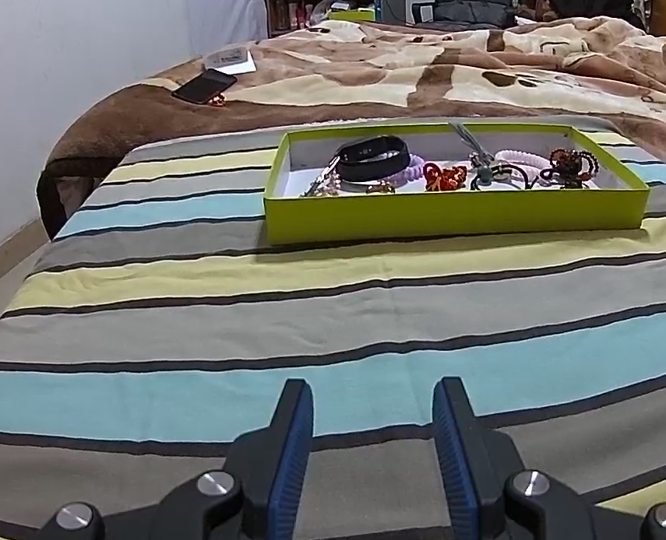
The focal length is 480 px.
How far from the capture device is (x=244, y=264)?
30.4 centimetres

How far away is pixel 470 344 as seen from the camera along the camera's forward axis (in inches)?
8.99

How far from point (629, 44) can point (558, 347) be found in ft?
4.530

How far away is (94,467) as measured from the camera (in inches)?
6.94

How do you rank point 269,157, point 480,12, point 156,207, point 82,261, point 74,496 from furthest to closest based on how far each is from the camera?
1. point 480,12
2. point 269,157
3. point 156,207
4. point 82,261
5. point 74,496

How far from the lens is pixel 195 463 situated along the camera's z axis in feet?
0.592

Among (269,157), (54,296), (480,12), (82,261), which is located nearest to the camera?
(54,296)

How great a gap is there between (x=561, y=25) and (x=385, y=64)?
76.9 centimetres

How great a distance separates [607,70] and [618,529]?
1.257 meters

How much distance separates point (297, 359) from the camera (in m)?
0.230

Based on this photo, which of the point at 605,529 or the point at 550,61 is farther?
the point at 550,61

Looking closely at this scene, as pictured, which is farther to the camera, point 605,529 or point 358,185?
point 358,185

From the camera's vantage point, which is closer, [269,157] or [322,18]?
[269,157]

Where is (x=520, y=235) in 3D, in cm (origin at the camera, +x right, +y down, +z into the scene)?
(12.6, -2.3, 30.5)

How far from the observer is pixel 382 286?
0.893 feet

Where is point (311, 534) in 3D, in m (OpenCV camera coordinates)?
(-0.009, 0.092, 0.150)

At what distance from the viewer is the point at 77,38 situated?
139.8 centimetres

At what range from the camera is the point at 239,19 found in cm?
228.4

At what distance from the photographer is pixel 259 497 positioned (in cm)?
7.6

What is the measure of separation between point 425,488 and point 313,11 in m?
2.825

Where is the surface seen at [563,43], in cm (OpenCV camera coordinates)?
(69.8, -70.4, 123.3)

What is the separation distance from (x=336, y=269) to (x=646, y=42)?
1.448 metres

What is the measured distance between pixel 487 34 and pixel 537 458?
143.2cm
